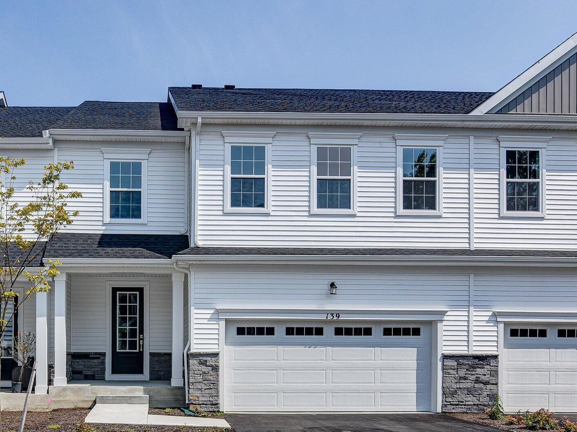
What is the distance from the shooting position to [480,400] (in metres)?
16.0

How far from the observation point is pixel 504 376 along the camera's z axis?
53.2 feet

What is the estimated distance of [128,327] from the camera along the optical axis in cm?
1870

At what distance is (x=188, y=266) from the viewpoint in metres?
16.3

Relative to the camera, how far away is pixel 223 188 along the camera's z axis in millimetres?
16597

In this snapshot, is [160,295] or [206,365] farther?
[160,295]

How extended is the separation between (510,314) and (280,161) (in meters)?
6.24

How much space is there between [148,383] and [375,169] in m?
7.42

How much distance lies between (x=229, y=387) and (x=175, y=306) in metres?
2.27

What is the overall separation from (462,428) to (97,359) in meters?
9.34

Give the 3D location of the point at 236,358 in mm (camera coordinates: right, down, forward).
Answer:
(-1148, 3164, 16204)

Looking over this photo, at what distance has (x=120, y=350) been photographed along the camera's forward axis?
18.6 m

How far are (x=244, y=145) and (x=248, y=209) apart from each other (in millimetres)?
1450

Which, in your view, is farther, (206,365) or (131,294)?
(131,294)

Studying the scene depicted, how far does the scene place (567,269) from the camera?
16327 millimetres

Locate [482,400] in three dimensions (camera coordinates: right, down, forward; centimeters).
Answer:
(434, 414, 1604)

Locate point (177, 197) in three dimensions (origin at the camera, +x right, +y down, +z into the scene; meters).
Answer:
(-2.77, -0.45, 18.56)

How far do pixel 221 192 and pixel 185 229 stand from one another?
231cm

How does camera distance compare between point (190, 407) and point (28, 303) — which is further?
point (28, 303)

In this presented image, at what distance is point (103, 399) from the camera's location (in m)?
15.9

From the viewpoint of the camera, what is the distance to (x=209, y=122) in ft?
54.5
